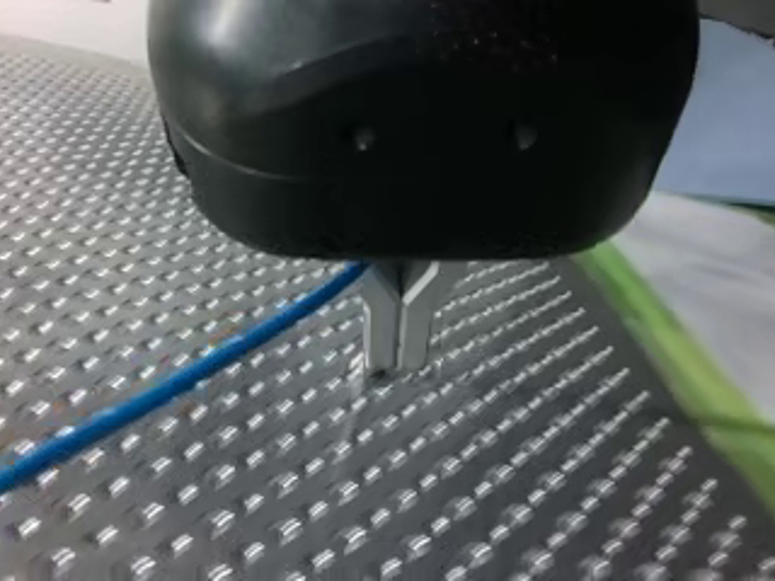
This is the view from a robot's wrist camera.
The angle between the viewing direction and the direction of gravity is 66 degrees.
